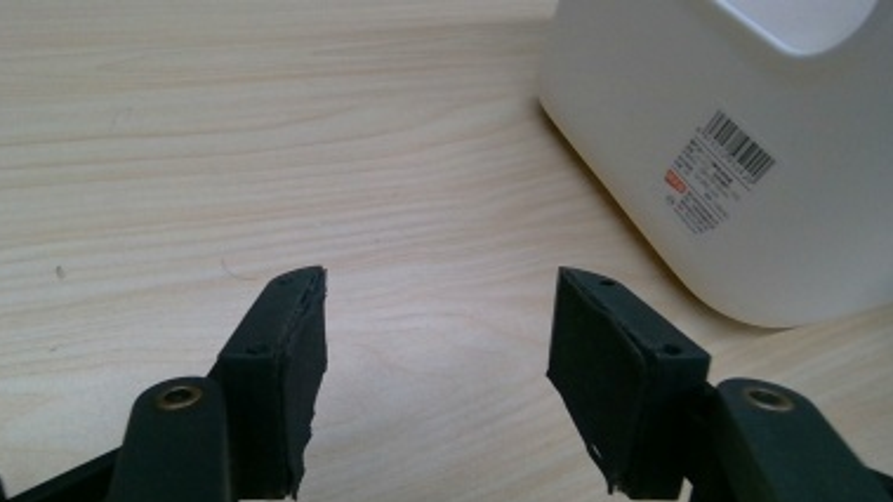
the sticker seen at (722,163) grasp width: 34 millimetres
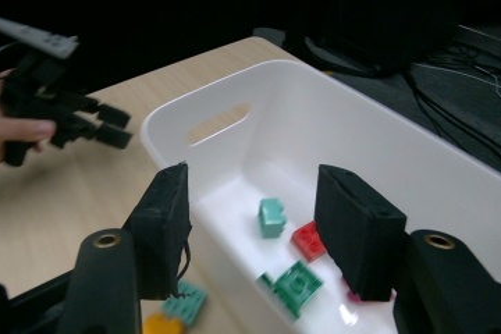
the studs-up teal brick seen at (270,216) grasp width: 30 millimetres
